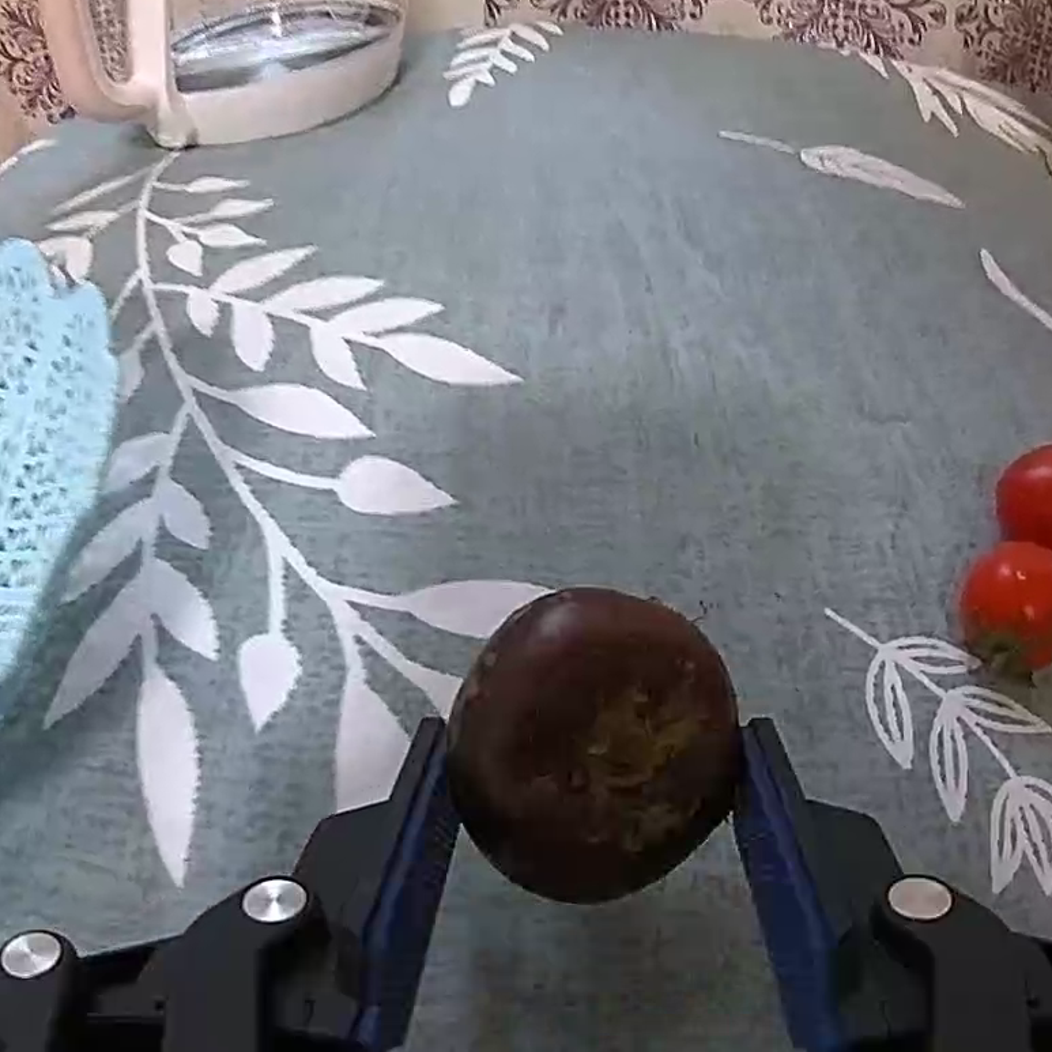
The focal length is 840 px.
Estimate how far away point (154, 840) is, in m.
0.130
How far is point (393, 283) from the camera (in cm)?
25.1
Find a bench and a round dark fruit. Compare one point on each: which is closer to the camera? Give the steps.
Bench: pixel (600, 297), depth ≈ 25.0 cm
Round dark fruit: pixel (596, 746), depth ≈ 10.1 cm
Depths: 10.1 < 25.0
Answer: round dark fruit
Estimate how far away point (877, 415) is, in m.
0.219
